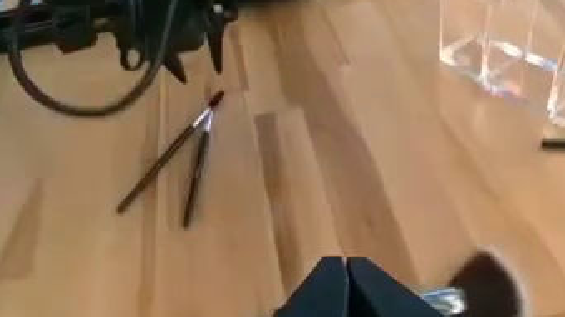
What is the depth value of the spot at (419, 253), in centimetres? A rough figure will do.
36 cm.
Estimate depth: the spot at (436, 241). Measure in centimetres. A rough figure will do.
36 cm.
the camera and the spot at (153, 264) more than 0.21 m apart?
Yes.
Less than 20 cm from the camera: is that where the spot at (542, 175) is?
No.
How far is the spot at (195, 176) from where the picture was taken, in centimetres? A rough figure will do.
44 cm.
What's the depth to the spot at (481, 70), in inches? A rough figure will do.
19 in.
